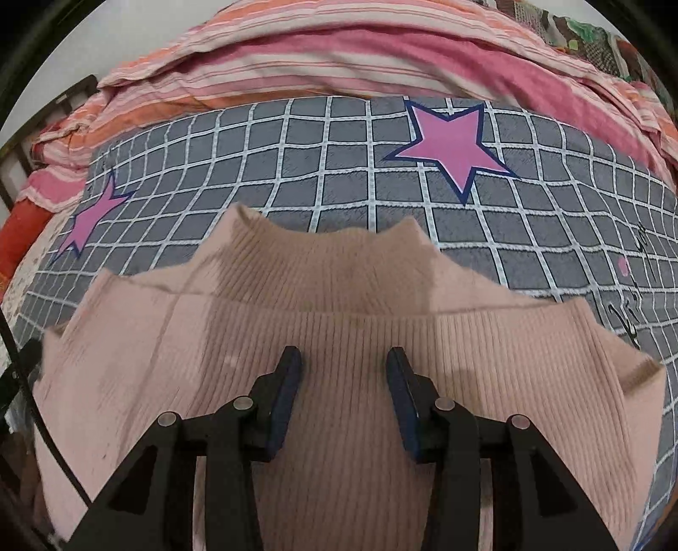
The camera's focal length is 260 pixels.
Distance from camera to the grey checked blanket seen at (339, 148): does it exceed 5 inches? Yep
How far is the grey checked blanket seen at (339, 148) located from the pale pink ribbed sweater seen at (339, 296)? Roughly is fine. 6 inches
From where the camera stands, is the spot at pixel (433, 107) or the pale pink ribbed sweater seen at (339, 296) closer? The pale pink ribbed sweater seen at (339, 296)
